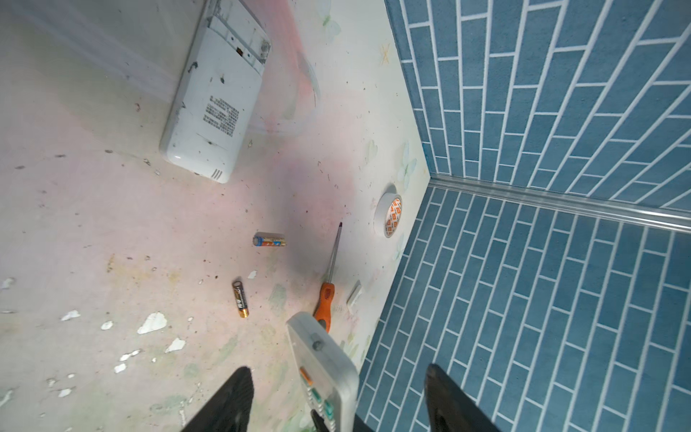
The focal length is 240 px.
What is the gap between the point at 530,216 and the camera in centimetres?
68.2

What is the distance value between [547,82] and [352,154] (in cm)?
33.9

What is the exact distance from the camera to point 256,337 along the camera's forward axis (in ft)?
1.055

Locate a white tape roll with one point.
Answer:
[389, 214]

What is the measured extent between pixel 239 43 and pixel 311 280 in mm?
291

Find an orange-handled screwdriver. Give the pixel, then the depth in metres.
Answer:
(325, 301), 0.411 metres

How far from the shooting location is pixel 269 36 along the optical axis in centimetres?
23.0

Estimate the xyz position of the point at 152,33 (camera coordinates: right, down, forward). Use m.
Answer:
(-0.124, -0.128, 0.164)

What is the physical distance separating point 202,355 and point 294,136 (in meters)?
0.250

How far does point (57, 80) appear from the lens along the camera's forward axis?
13.7 centimetres

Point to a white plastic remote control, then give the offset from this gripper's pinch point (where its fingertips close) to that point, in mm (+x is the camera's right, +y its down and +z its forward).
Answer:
(213, 108), offset (-96, -144, 96)

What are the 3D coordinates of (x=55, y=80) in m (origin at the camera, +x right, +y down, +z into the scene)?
(-0.158, -0.082, 0.136)

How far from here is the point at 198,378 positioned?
0.265 meters

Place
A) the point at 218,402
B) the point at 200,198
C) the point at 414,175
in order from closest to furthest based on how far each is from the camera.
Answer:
the point at 218,402
the point at 200,198
the point at 414,175

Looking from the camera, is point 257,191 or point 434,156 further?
point 434,156

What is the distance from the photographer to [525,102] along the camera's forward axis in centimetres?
44.3

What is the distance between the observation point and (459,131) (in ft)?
1.922

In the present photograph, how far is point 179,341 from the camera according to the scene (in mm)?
236

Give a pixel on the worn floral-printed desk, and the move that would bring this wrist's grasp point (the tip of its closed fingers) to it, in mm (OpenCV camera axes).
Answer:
[93, 224], offset (-164, -59, 70)

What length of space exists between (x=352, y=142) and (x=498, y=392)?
2.225ft

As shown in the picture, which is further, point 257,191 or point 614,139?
point 614,139
